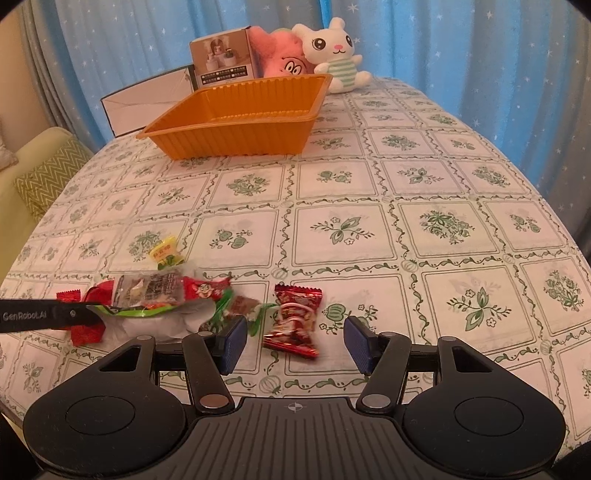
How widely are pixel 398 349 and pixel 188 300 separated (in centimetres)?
14.2

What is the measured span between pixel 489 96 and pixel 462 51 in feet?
0.52

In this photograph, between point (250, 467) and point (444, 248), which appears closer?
point (250, 467)

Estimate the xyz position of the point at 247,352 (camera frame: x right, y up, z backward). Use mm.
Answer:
(-32, -65, -176)

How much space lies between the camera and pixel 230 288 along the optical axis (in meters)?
0.21

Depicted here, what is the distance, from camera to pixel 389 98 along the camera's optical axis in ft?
1.59

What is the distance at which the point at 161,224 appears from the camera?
287mm

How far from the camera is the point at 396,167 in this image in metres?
0.30

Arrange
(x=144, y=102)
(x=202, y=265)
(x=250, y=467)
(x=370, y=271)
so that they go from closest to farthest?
(x=250, y=467) < (x=370, y=271) < (x=202, y=265) < (x=144, y=102)

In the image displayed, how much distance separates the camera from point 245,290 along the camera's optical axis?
0.695 ft

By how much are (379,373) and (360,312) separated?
119 millimetres

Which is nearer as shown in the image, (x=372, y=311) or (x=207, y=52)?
(x=372, y=311)

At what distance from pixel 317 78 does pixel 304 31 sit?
0.606 feet

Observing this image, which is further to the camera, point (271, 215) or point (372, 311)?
point (271, 215)

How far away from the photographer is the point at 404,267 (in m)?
0.20

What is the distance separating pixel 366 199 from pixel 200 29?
943 mm

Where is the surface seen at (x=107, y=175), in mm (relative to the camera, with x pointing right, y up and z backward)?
(-355, 151, -420)

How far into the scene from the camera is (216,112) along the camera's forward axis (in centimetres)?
48.0

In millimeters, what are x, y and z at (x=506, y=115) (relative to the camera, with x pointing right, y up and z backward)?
(661, 437, -588)

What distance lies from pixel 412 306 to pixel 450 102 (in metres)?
0.83

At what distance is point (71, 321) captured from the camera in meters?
0.15

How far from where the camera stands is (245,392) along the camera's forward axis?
15.6 cm

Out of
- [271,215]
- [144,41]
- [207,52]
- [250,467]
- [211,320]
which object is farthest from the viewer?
[144,41]
